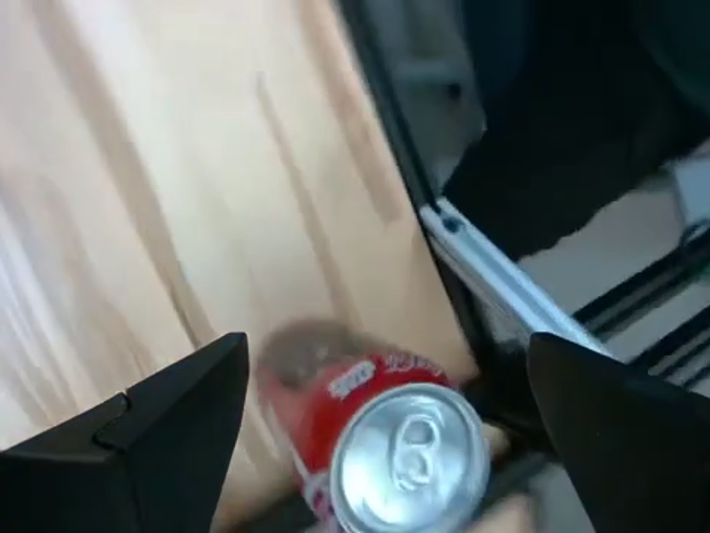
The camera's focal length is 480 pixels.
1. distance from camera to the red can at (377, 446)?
16.8 centimeters
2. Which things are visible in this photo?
A drink can, a pale striped panel, a light-coloured bar, dark cables or rods, a dark item in the background and two black gripper jaws are visible.
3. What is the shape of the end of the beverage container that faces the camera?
Round
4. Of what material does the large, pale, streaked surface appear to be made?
Wood
